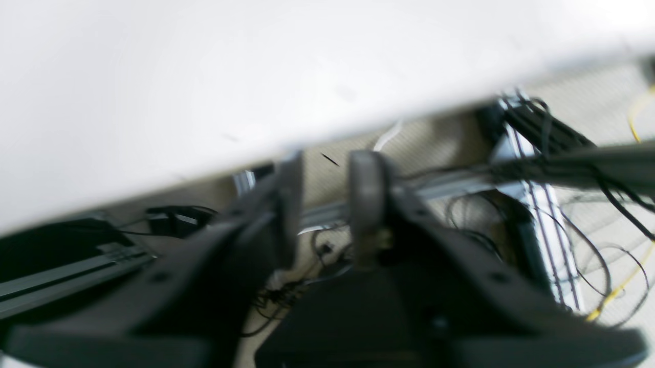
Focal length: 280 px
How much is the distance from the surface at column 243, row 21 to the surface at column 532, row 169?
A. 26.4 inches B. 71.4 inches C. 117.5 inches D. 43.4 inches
A

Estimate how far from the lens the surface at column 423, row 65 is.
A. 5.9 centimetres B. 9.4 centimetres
B

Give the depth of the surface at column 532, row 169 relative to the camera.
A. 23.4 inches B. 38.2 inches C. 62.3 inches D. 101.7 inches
A

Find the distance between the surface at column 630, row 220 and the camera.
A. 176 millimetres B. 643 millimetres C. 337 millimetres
B

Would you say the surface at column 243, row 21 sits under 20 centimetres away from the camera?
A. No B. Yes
B

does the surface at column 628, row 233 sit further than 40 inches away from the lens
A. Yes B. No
B

